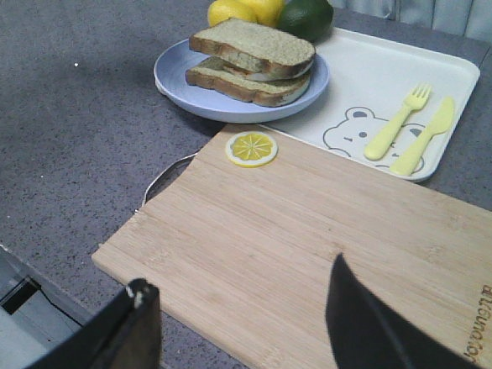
lateral delta fingertips to the yellow cutlery @ <404, 166>
[millimetres] Answer in a sentence. Answer: The sideways correction needed to align the end effector with the yellow cutlery @ <404, 166> is 180 millimetres right.
How far is it, along the gripper's heading, from the fingertips to the yellow cutlery @ <404, 166>? [millimetres] Answer in a sentence. Answer: The remaining forward travel before the fingers are even with the yellow cutlery @ <404, 166> is 334 millimetres.
If the end effector travels 100 millimetres straight along where it's pointed, does it stop short of the wooden cutting board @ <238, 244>? (yes/no) Answer: yes
